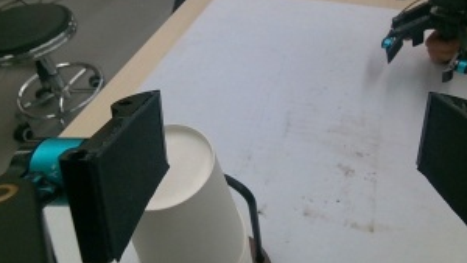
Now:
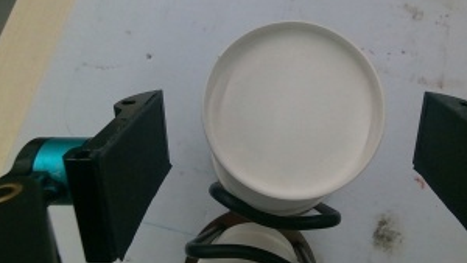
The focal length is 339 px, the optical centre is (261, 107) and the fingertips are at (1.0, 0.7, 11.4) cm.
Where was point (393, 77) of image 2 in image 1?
[328, 221]
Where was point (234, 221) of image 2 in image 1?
out of view
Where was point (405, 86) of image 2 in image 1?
[339, 229]
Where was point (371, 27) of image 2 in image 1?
[310, 180]
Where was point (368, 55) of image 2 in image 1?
[306, 202]
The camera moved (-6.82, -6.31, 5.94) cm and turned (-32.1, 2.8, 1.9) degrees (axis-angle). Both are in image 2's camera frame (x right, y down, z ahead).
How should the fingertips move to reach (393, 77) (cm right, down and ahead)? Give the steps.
Match in image 1: (328, 221)
Lens distortion: small
Without the rotation = (328, 221) rotated by (32.1, -2.8, -1.9) degrees = (310, 23)
Parallax in x = 310 - 393 = -83 px
Pixels from centre = 310 - 261 = 49 px
Depth = (focal length * move right - pixels from centre * move ahead) / parallax = (339 * (-6.82) - 49 * 5.94) / (-83) = (-2311.98 - 291.06) / (-83) = -2603.04 / (-83) = 31.4 cm
Right of the camera = (x - centre x) * depth / focal length = (393 - 261) * 31.4 / 339 = 12.2 cm
Down from the camera = (y - centre y) * depth / focal length = (77 - 107) * 31.4 / 339 = -2.8 cm
From the fingertips = (right, down, depth) - fingertips = (12.2, -2.8, 31.4) - (1.0, 0.7, 11.4) = (11.2, -3.5, 20.0) cm
Between the fingers? no
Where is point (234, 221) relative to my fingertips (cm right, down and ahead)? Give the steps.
Match in image 1: out of view, so can't triangulate
Depth ~ 26.9 cm
Right of the camera = (x - centre x) * depth / focal length = (234 - 261) * 26.9 / 339 = -2.1 cm
Down from the camera = (y - centre y) * depth / focal length = (221 - 107) * 26.9 / 339 = 9.0 cm
From the fingertips = (right, down, depth) - fingertips = (-2.1, 9.0, 26.9) - (1.0, 0.7, 11.4) = (-3.1, 8.3, 15.5) cm
Between the fingers? no
